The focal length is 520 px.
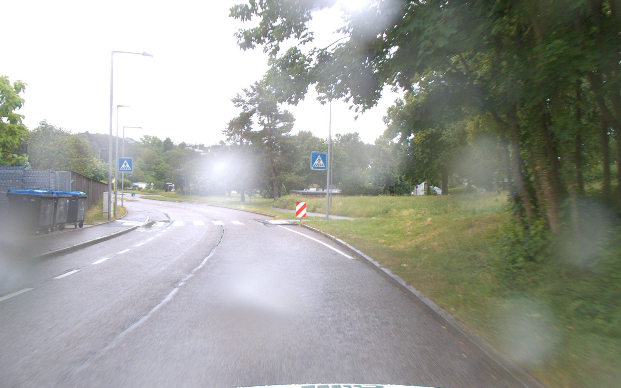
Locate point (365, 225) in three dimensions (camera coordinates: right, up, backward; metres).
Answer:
(2.20, -1.44, -22.93)

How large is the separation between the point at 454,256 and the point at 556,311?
12.5 feet

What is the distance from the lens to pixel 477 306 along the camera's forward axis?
632 centimetres

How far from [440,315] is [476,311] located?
0.62 metres

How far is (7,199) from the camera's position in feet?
53.6

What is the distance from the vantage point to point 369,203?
36.2m

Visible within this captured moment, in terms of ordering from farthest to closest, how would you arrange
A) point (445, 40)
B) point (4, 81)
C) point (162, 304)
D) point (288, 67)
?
point (4, 81) → point (288, 67) → point (162, 304) → point (445, 40)

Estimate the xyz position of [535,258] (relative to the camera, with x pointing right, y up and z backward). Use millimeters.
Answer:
(3741, -1090, -8887)

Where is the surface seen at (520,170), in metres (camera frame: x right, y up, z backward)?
(3.88, 0.37, -9.91)

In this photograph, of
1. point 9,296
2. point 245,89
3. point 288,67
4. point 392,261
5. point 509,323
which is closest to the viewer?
point 509,323

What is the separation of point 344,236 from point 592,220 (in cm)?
864

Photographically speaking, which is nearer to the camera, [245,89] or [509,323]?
[509,323]

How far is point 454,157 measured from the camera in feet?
129

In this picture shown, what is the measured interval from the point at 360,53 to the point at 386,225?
45.2 ft

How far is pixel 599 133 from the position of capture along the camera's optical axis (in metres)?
10.6

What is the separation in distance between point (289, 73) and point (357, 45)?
188 inches

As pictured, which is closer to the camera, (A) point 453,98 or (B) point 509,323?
(B) point 509,323

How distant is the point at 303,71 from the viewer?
10534 mm

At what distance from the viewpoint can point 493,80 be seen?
7462 millimetres

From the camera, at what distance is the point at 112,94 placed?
26250mm

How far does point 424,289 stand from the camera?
7.62m

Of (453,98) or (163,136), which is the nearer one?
(453,98)

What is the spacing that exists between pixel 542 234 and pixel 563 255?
69 centimetres
